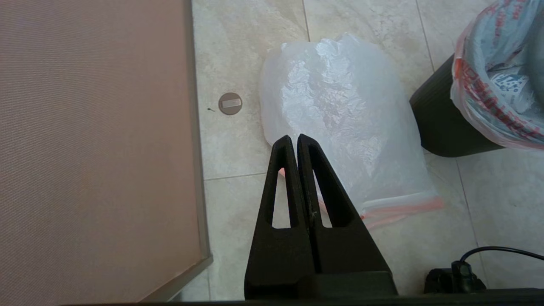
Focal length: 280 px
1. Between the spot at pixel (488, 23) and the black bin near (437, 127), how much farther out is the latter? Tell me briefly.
Around 15.5 cm, I think.
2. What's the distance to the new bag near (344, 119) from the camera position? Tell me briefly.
Roughly 54.0 cm.
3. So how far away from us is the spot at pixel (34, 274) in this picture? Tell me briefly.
Roughly 21.3 cm from the viewpoint.
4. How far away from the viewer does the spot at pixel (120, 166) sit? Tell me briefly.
Close to 34.1 cm.
